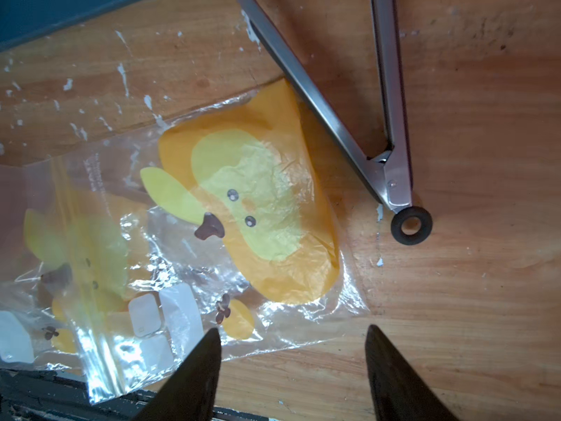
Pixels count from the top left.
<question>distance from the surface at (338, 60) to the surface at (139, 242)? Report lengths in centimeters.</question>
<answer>19.0 cm</answer>
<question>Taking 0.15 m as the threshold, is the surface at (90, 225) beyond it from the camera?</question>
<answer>yes</answer>
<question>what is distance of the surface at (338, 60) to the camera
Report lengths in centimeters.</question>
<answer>13.8 cm</answer>
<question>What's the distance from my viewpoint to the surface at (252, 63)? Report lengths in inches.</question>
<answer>6.0 in</answer>
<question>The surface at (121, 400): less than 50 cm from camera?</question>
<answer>yes</answer>
